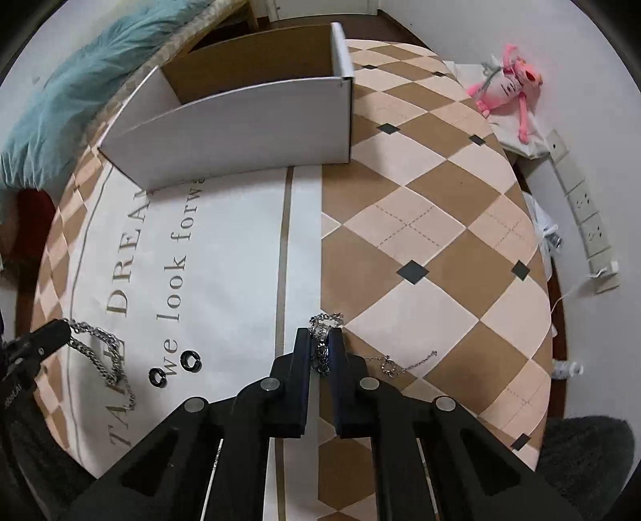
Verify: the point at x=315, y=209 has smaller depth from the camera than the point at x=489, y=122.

Yes

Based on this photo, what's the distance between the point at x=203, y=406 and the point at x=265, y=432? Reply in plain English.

It's about 2.2 centimetres.

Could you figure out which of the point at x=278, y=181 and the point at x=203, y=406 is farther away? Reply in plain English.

The farther one is the point at x=278, y=181.

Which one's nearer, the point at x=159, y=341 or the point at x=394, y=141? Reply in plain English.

The point at x=159, y=341 sits closer.

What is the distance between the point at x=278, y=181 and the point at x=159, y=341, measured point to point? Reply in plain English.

About 13.6 centimetres.

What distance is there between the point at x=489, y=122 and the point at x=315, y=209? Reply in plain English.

Estimated: 70.3 centimetres.

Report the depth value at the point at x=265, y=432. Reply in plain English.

Estimated at 6.3 centimetres.

